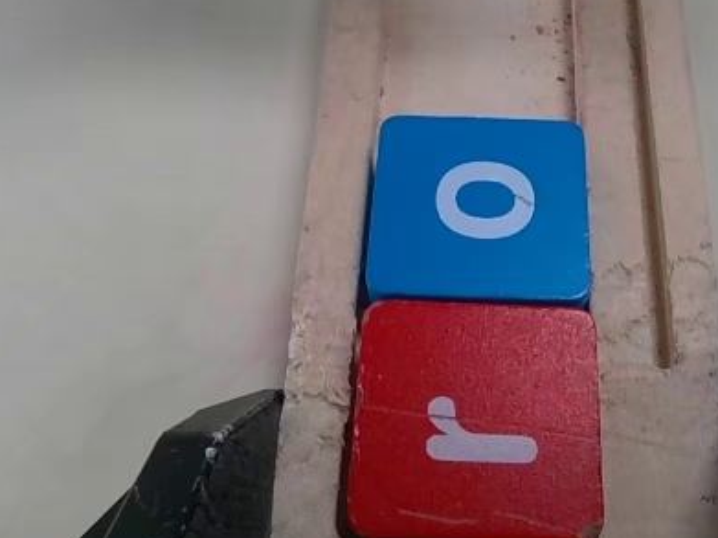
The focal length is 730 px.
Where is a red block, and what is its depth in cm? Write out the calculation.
Pixel: (478, 450)
Endpoints: (356, 421), (600, 429)
Apparent size = sqrt((600 - 356)**2 + (429 - 421)**2) = 244 px
Real size ~ 3.2 cm
Distance from the camera = focal length * real size / apparent size = 730 * 3.2 / 244 = 9.6 cm
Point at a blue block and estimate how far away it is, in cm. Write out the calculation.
Pixel: (478, 210)
Endpoints: (371, 207), (585, 212)
Apparent size = sqrt((585 - 371)**2 + (212 - 207)**2) = 214 px
Real size ~ 3.1 cm
Distance from the camera = focal length * real size / apparent size = 730 * 3.1 / 214 = 10.6 cm
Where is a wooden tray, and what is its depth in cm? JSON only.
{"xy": [511, 17], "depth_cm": 13.1}
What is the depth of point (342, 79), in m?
0.12
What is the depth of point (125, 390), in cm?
10.8
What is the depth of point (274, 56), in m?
0.13
